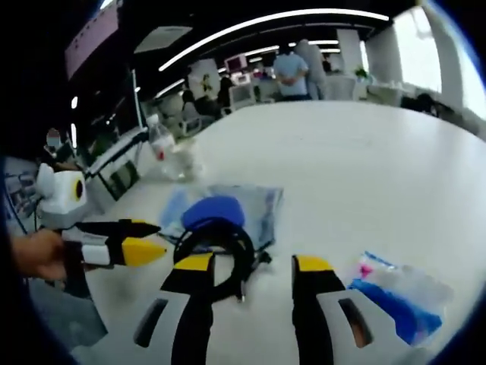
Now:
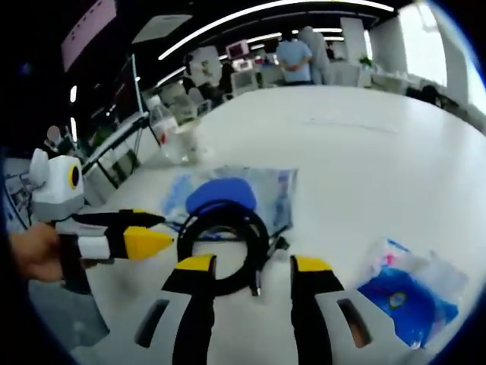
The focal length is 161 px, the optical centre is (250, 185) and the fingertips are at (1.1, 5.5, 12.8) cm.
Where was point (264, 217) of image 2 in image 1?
[251, 233]
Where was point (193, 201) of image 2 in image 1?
[188, 217]
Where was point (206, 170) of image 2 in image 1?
[201, 187]
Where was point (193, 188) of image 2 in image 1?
[188, 204]
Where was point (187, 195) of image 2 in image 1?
[183, 211]
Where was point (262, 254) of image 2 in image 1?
[247, 266]
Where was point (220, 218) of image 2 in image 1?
[211, 234]
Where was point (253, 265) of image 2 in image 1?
[239, 276]
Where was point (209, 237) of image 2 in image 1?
[201, 250]
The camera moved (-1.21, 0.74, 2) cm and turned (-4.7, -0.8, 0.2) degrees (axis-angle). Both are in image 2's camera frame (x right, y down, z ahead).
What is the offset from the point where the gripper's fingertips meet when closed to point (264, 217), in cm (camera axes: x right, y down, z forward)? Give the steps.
Match in image 1: (251, 233)
Lens distortion: small
Without the rotation = (251, 233) rotated by (4.7, 0.8, -0.2) degrees = (253, 219)
Shift in x = 253 - 264 = -11 px
Pixels from centre = 253 - 250 = 3 px
Depth = (focal length · move right - pixels from centre · move ahead) / shift = (161 · (-1.21) - 3 · 2) / (-11) = (-194.81 - 6) / (-11) = -200.81 / (-11) = 18.3 cm
Right of the camera = (x - centre x) · depth / focal length = (264 - 250) · 18.3 / 161 = 1.6 cm
Down from the camera = (y - centre y) · depth / focal length = (217 - 185) · 18.3 / 161 = 3.6 cm
From the fingertips = (right, down, depth) - fingertips = (1.6, 3.6, 18.3) - (1.1, 5.5, 12.8) = (0.5, -1.9, 5.5) cm
Between the fingers? no
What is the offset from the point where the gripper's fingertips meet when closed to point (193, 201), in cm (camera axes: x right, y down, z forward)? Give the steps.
Match in image 1: (188, 217)
Lens distortion: small
Without the rotation = (188, 217) rotated by (4.7, 0.8, -0.2) degrees = (191, 204)
Shift in y = 204 - 201 = 3 px, too small to triangulate
Depth ≈ 23.1 cm
Right of the camera ≈ -8.7 cm
Down from the camera ≈ 2.5 cm
From the fingertips = (right, down, depth) - fingertips = (-8.7, 2.5, 23.1) - (1.1, 5.5, 12.8) = (-9.8, -3.0, 10.3) cm
Between the fingers? no
